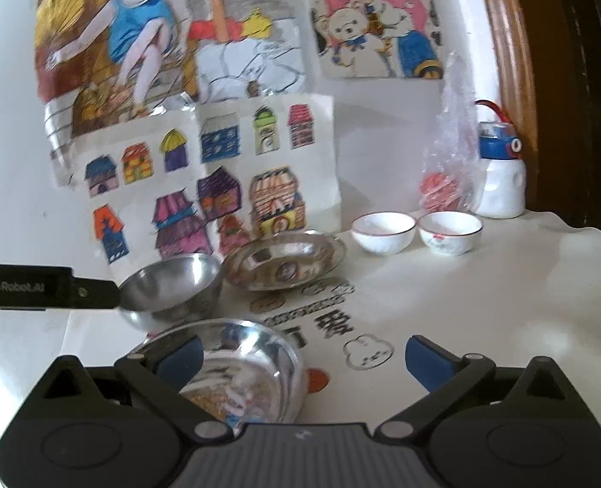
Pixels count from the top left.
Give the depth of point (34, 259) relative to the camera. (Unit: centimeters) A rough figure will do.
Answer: 34 cm
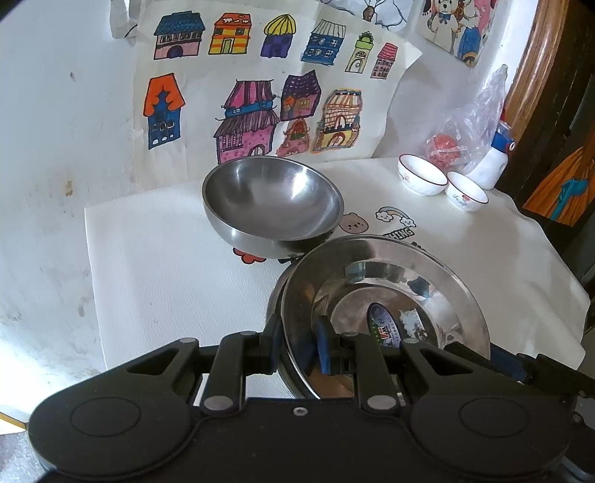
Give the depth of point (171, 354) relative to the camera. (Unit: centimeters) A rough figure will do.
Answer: 8 cm
